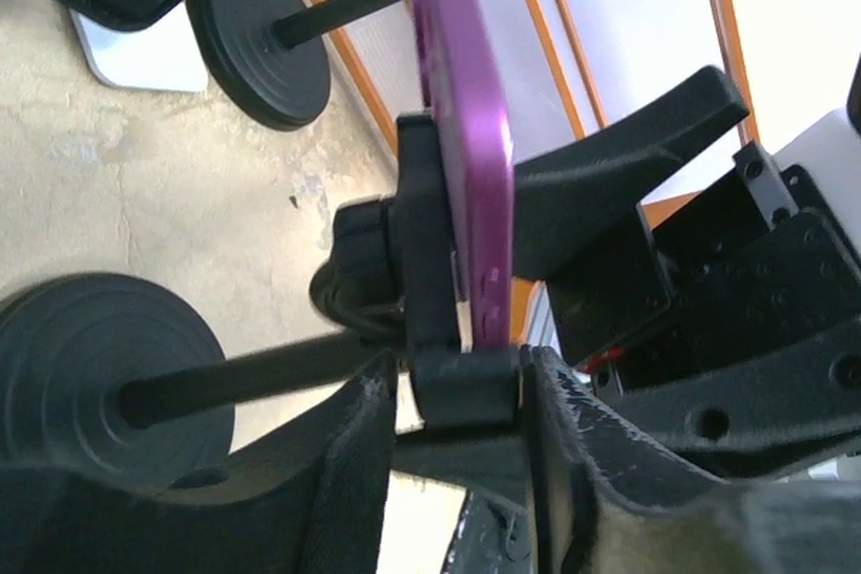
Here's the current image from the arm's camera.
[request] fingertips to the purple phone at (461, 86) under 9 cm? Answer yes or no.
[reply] yes
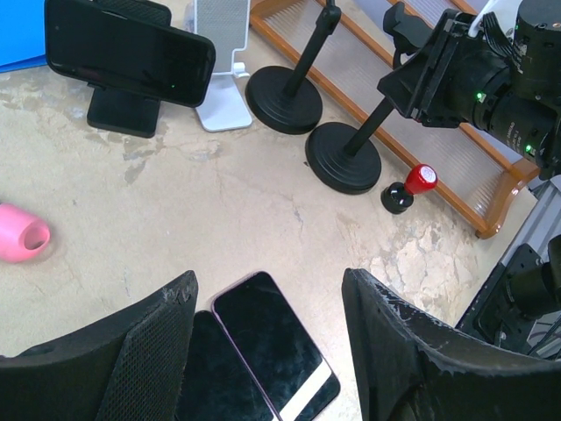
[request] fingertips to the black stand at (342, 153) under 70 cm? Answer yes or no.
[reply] yes
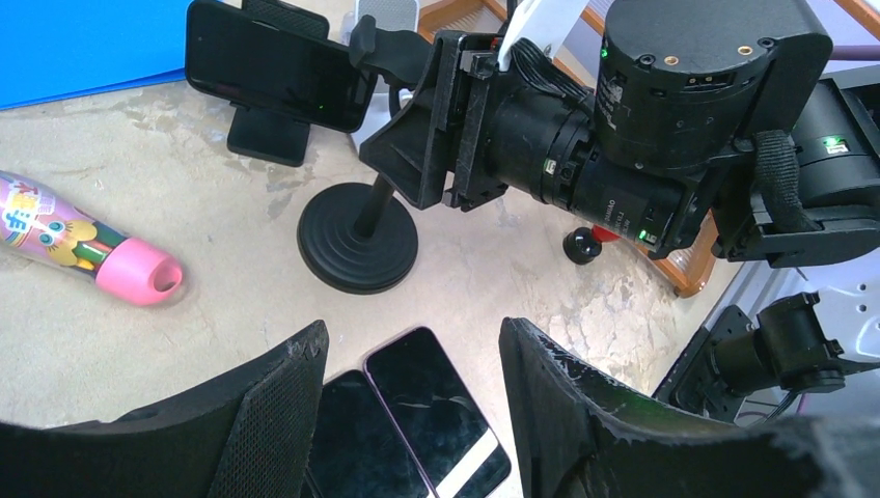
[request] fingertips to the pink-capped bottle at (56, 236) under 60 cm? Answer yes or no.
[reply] yes
